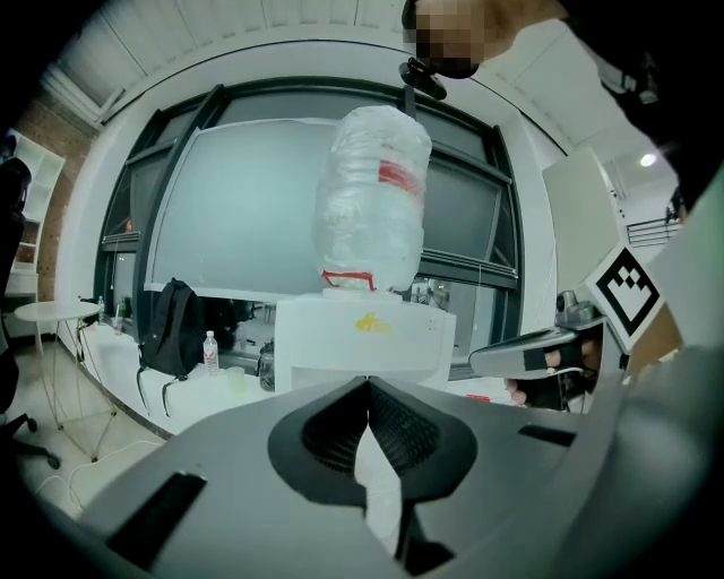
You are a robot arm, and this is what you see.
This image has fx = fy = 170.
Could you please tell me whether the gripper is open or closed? It looks mostly closed.
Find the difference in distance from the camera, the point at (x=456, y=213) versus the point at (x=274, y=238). 8.7 inches
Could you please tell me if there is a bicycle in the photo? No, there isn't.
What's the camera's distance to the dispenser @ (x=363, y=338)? 9.6 inches
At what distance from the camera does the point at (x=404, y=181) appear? 11.8 inches
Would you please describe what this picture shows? A wide-angle view from a gripper shows a white water dispenser with a large clear bottle on top, standing in front of dark-framed windows in a room with a black backpack, a small round table and part of a person's arm.
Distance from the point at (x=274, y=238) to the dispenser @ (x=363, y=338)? 32.7 inches
